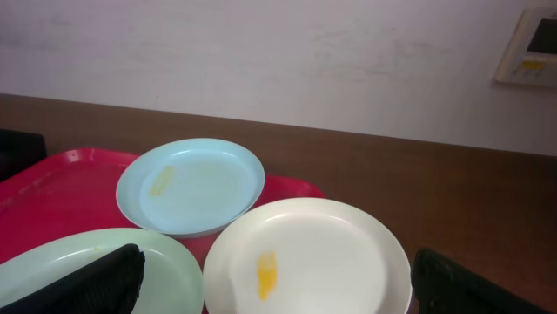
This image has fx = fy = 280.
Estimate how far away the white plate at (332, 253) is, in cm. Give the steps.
Real size ≈ 18.5 cm
Edge pixels: (208, 255), (406, 255)
Apparent size = 406 − 208 = 198 px
Distance = focal length × real size / apparent size = 280 × 18.5 / 198 = 26.2 cm
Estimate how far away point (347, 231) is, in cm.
30.8
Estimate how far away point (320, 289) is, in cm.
25.7
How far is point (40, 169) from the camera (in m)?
0.390
